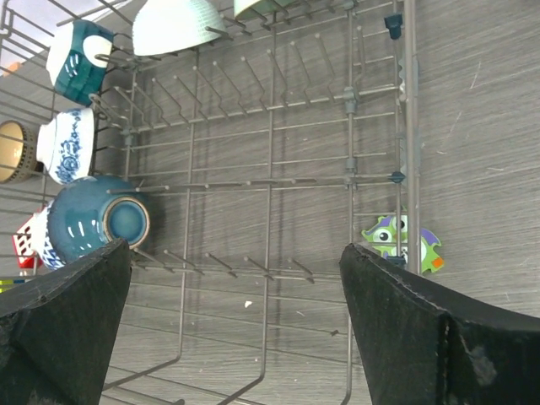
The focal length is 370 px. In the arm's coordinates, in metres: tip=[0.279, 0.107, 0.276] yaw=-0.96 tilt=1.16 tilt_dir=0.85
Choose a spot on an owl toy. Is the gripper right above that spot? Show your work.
Owl toy: pixel (381, 235)
Spot straight below the gripper: (362, 273)
Error right in the picture ~ 0.025 m
Error up in the picture ~ 0.035 m
Picture right, in the arm's axes = (cos(yaw), sin(yaw)) = (cos(-0.96), sin(-0.96)) = (0.574, -0.819)
Picture up, in the arm's axes = (-sin(yaw), cos(yaw)) = (0.819, 0.574)
Move = error right * picture right + error up * picture up = 0.025 * (0.574, -0.819) + 0.035 * (0.819, 0.574) = (0.043, 0.000) m
New position = tip + move = (0.279, 0.107) + (0.043, 0.000) = (0.322, 0.107) m
Length of the move = sqrt(0.043**2 + 0.000**2) = 0.043 m
Lined up (within 0.02 m)? 0.043 >= 0.02, so no
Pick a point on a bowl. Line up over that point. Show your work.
Bowl: pixel (98, 214)
Spot straight below the gripper: (362, 273)
Error right in the picture ~ -0.247 m
Error up in the picture ~ 0.064 m
Picture right, in the arm's axes = (cos(yaw), sin(yaw)) = (cos(-0.96), sin(-0.96)) = (0.574, -0.819)
Picture up, in the arm's axes = (-sin(yaw), cos(yaw)) = (0.819, 0.574)
Move = error right * picture right + error up * picture up = -0.247 * (0.574, -0.819) + 0.064 * (0.819, 0.574) = (-0.089, 0.239) m
New position = tip + move = (0.279, 0.107) + (-0.089, 0.239) = (0.190, 0.346) m
Length of the move = sqrt((-0.089)**2 + 0.239**2) = 0.255 m
Lined up before moving (within 0.02 m)? 0.255 >= 0.02, so no
